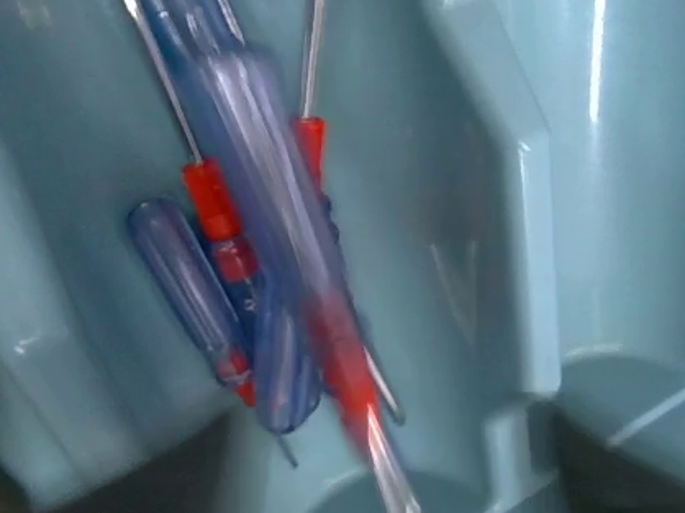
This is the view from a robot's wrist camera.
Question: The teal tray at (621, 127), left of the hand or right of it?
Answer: right

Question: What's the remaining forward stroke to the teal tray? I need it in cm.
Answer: 13.3 cm

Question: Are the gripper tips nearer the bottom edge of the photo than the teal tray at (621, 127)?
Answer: yes

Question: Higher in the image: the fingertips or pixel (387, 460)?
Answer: the fingertips

